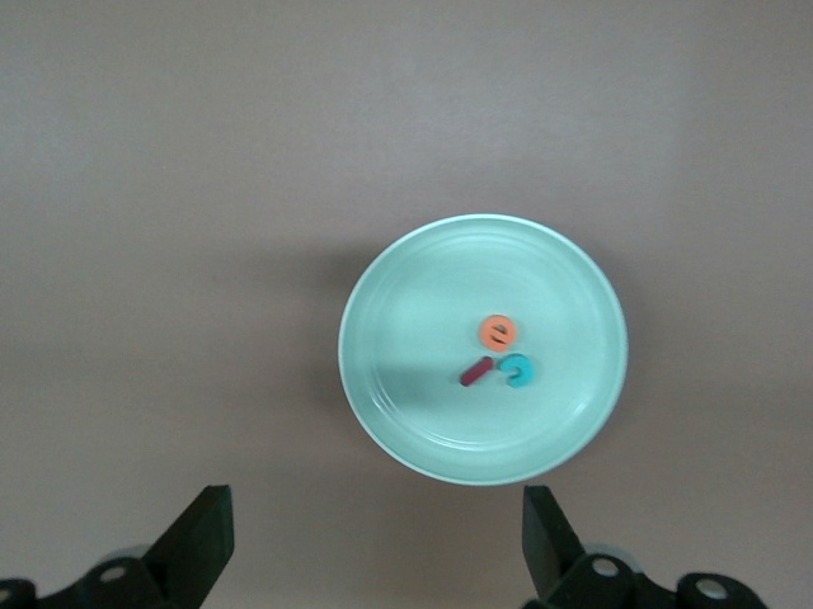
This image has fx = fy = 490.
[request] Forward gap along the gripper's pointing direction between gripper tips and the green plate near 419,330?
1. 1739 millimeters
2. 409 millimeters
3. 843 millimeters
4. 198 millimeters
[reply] 4
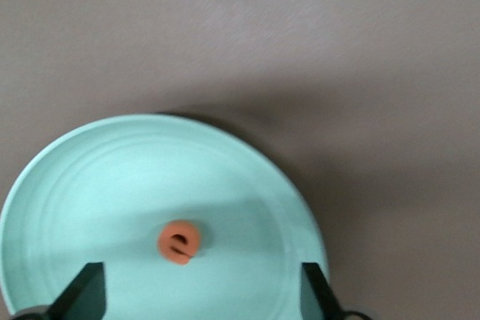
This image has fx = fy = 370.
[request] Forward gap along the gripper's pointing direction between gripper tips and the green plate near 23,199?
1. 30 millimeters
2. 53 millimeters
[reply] 2
